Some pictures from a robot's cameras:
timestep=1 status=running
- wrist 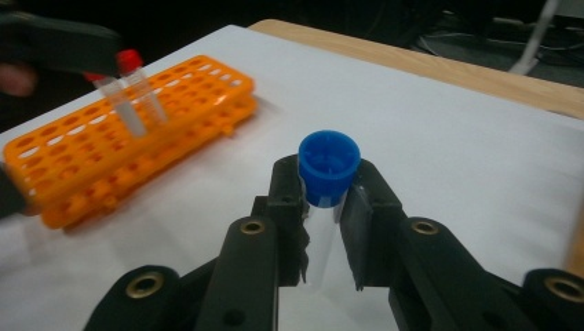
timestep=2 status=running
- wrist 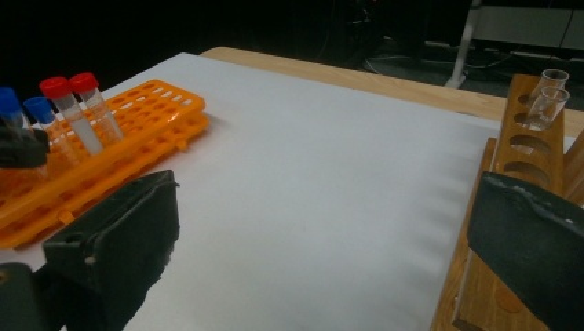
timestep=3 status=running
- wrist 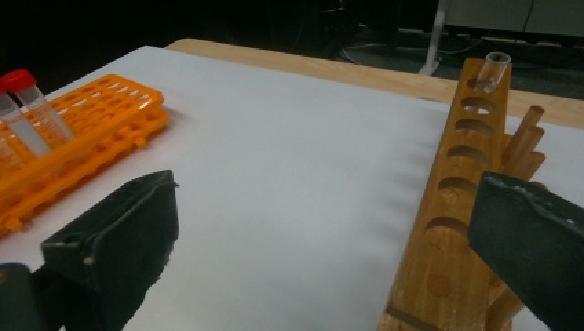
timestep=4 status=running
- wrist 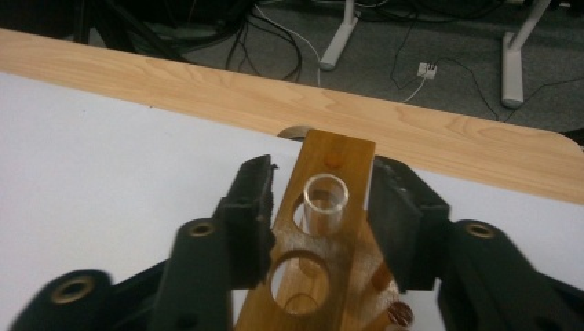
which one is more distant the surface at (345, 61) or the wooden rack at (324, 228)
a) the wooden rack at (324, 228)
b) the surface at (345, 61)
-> b)
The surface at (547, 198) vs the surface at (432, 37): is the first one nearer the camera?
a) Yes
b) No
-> a)
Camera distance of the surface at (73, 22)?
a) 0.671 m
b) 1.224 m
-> b)
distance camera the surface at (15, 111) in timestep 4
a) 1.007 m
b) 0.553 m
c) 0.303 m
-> c)
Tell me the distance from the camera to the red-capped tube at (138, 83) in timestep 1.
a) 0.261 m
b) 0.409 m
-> a)
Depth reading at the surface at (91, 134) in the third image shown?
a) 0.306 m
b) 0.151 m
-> a)
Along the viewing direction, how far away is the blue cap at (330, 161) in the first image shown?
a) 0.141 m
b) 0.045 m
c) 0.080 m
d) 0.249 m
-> c)
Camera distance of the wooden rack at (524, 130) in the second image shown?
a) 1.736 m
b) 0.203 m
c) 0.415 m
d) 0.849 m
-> b)
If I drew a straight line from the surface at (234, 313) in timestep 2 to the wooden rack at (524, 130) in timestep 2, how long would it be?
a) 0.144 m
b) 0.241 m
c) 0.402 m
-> b)
